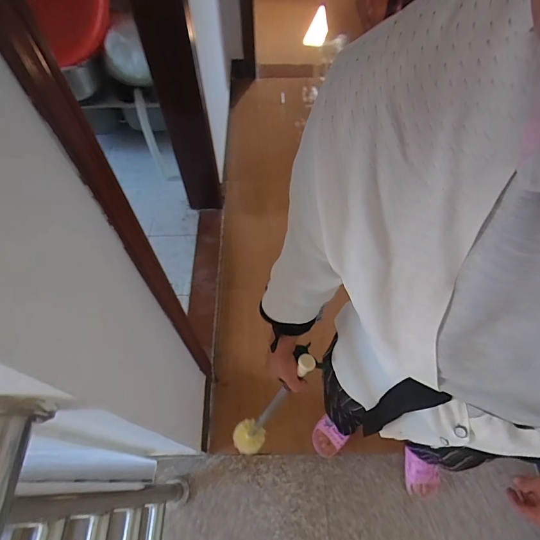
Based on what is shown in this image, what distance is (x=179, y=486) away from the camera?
3.440 feet

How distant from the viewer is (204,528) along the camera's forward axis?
1006 mm

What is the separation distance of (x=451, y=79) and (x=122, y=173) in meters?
1.56

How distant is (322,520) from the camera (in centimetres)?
101.6

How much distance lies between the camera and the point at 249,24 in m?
2.23

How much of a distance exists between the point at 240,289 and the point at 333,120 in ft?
4.19

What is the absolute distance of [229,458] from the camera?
109.0 centimetres

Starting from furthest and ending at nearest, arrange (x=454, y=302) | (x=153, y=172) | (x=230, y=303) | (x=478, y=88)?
(x=153, y=172)
(x=230, y=303)
(x=454, y=302)
(x=478, y=88)

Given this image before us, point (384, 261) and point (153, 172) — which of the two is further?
point (153, 172)

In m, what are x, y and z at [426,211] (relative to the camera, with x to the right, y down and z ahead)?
(0.092, -0.034, 0.211)

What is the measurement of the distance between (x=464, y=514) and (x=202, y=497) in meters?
0.75

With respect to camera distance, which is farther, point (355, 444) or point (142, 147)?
point (142, 147)

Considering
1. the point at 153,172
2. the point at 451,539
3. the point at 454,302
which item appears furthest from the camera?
the point at 153,172

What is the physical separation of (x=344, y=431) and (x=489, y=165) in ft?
3.38

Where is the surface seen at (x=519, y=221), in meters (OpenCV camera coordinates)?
(0.126, -0.024, 0.181)

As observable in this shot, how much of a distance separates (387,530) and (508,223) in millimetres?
1107

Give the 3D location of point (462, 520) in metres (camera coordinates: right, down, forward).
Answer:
(0.540, 0.705, 1.010)

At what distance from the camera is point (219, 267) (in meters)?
1.45

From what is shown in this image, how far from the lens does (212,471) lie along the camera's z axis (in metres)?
1.07

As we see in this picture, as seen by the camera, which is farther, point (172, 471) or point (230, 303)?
point (230, 303)

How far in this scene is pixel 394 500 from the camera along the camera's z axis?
103.3 cm

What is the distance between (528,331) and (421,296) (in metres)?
0.06

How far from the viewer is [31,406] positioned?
1.289 feet
